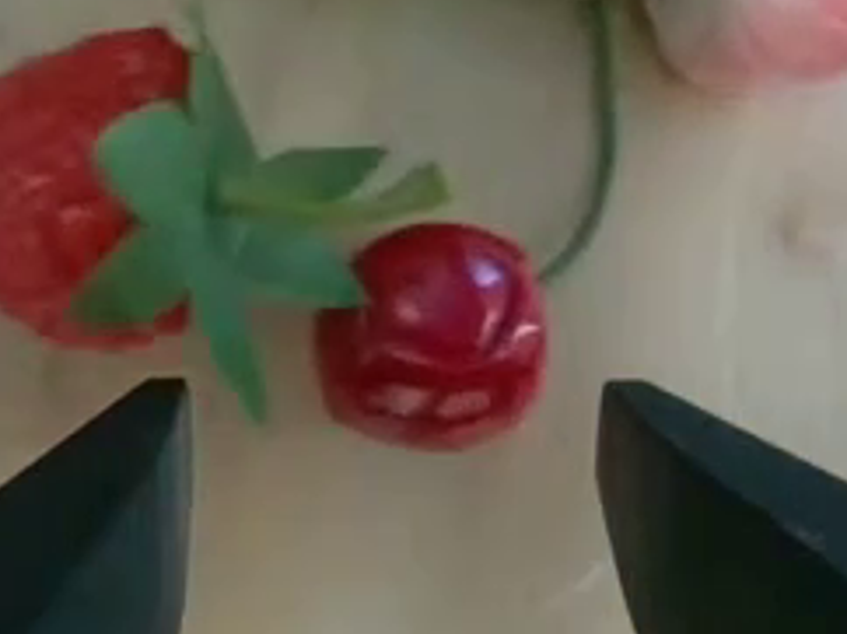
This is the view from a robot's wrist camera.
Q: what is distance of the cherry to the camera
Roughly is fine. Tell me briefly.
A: The distance from the camera to the cherry is 0.11 m.
